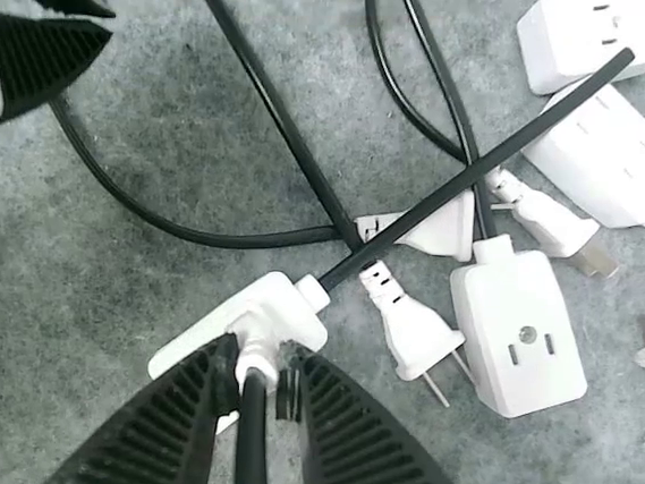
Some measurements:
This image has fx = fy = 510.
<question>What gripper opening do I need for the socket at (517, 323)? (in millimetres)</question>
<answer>Approx. 33 millimetres</answer>
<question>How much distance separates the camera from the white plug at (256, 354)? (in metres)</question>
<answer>Approx. 0.121 metres</answer>
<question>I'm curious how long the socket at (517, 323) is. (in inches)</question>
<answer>Approx. 2.3 inches</answer>
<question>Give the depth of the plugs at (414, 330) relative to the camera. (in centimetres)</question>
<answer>Approx. 16.9 centimetres</answer>
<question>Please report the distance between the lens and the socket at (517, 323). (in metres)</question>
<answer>Approx. 0.165 metres</answer>
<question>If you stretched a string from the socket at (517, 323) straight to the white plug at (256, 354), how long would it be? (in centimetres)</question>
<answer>Approx. 9.2 centimetres</answer>
